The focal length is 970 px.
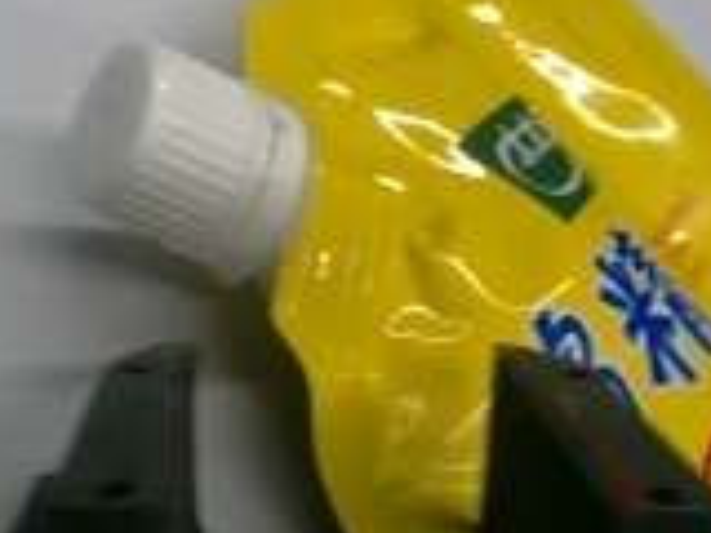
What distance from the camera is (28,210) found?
119mm

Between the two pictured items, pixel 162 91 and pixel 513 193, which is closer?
pixel 162 91

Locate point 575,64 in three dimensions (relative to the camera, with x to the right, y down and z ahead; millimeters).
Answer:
(38, -35, 179)

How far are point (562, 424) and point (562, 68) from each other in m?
0.10

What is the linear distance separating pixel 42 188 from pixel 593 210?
80 millimetres

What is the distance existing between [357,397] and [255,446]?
0.02m

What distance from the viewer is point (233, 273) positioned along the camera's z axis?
105 mm

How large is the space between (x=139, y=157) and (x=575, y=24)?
116 mm

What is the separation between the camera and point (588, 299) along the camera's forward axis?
0.442ft

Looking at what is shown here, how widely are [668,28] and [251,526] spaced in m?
0.18

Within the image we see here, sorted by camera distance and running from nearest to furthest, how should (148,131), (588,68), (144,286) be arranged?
(148,131) → (144,286) → (588,68)

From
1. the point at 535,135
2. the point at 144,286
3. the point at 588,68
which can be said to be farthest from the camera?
the point at 588,68

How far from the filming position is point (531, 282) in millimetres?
128

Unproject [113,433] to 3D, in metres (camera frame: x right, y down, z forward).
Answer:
(-0.020, 0.013, 0.076)

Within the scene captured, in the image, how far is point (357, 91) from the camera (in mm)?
134

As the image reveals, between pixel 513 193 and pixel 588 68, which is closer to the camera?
pixel 513 193

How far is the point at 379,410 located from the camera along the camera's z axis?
0.10 metres

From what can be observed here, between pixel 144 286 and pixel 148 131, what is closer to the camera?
pixel 148 131

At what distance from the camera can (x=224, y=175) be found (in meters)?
0.10

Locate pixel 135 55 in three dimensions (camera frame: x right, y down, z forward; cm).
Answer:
(-2.2, -2.1, 9.6)

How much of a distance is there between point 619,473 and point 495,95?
9.1 cm

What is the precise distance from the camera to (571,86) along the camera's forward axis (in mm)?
175

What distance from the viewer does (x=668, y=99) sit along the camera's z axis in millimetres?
188
